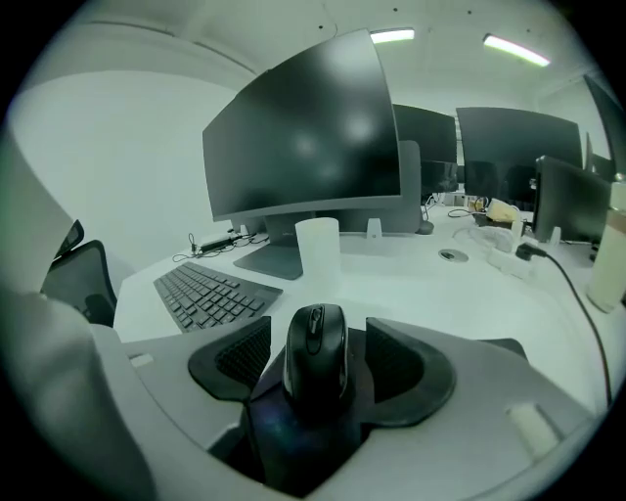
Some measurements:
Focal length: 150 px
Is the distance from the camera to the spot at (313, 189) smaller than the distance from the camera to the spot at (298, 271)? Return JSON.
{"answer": true}
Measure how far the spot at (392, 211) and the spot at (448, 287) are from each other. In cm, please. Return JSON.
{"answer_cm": 24.8}
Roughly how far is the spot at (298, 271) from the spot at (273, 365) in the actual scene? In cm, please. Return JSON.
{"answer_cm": 16.8}
